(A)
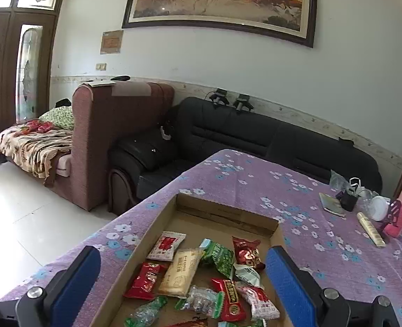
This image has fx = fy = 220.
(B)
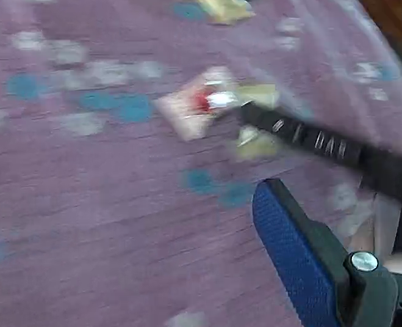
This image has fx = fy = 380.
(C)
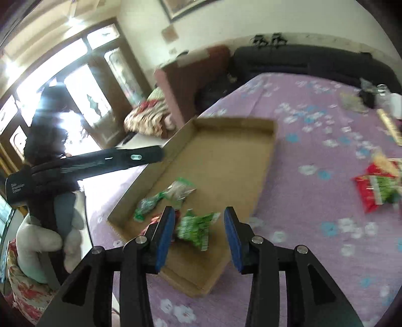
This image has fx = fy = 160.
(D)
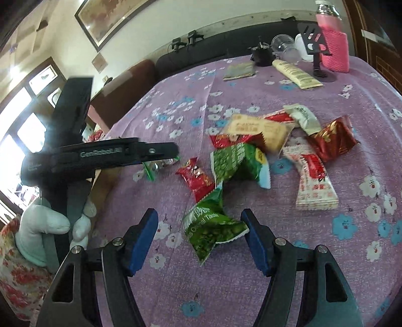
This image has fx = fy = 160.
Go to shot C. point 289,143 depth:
0.246 metres.
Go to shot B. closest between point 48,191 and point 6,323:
Point 6,323.
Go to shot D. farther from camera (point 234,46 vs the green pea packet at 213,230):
Point 234,46.
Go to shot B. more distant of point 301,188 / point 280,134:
Point 301,188.
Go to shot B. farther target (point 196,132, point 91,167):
Point 196,132.
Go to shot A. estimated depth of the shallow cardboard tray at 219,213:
0.375 metres.
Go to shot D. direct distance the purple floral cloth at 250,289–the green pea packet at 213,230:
0.057 metres.
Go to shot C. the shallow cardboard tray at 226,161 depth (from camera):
0.266 metres.
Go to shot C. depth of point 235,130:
0.311 metres.
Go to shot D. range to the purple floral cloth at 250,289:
0.084 metres.
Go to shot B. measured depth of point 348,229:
0.290 metres.
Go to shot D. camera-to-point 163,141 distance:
0.254 metres.
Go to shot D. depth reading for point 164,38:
1.201 metres.
